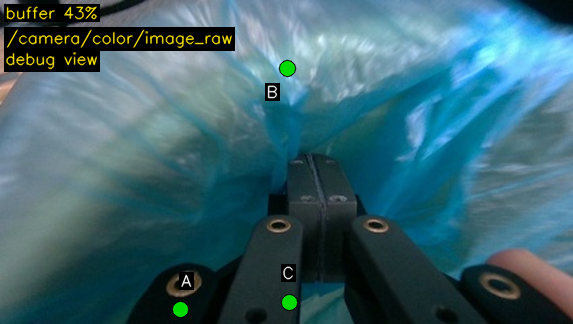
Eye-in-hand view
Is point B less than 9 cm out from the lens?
No

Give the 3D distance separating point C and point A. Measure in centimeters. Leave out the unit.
1.9

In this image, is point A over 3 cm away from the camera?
Yes

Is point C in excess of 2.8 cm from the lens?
Yes

